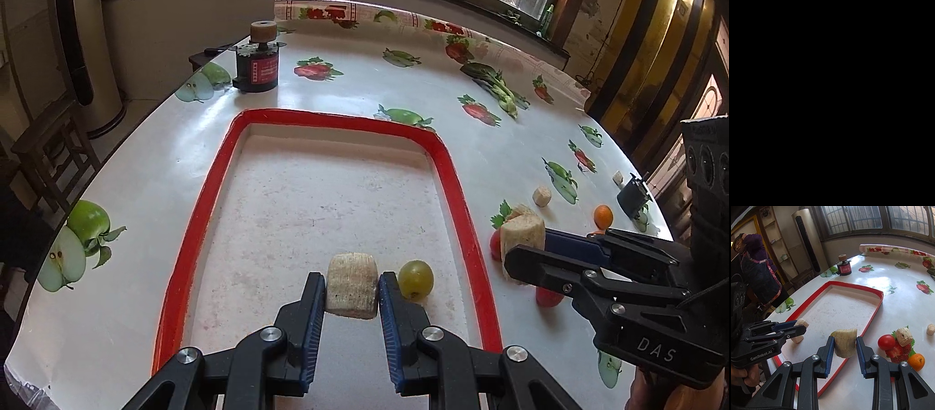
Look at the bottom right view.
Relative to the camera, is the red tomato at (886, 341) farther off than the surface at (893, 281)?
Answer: nope
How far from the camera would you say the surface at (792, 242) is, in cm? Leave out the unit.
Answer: 156.4
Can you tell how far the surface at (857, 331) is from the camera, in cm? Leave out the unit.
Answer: 20.6
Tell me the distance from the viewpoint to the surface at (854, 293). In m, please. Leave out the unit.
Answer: 0.299
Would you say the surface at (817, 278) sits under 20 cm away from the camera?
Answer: nope
